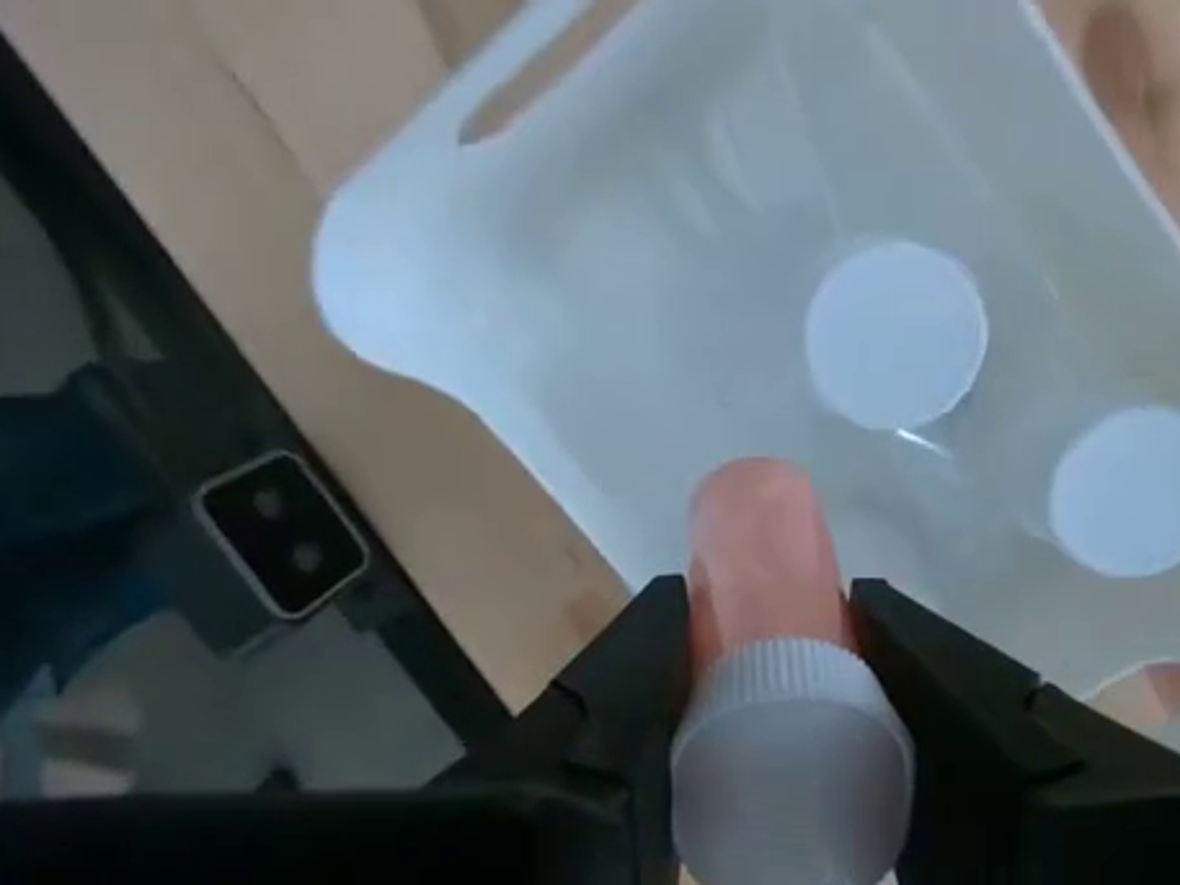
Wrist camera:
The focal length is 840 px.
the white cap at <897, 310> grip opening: 34 mm
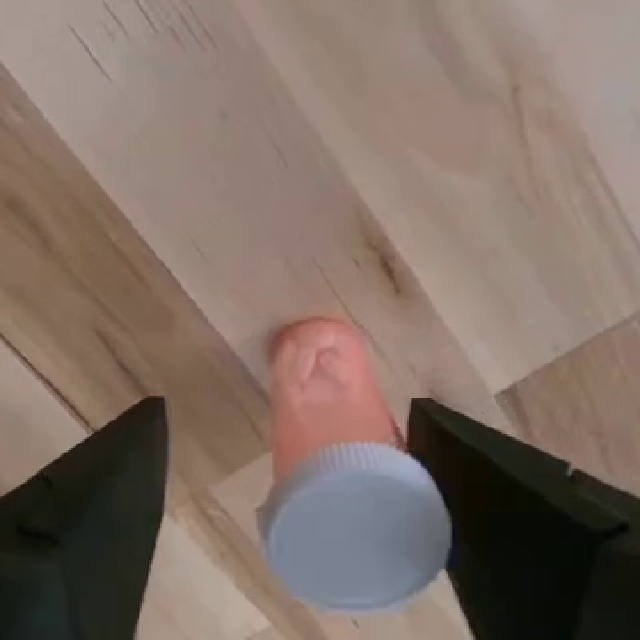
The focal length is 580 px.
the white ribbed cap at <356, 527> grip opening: 25 mm
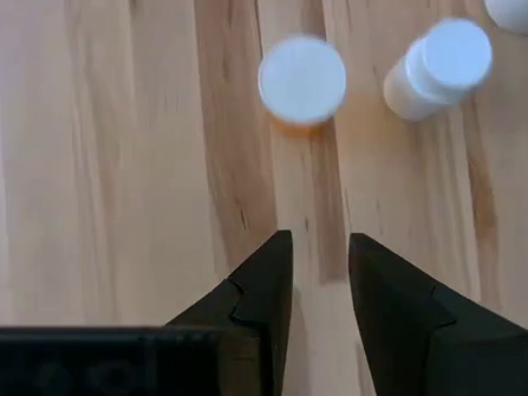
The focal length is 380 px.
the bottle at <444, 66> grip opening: 38 mm
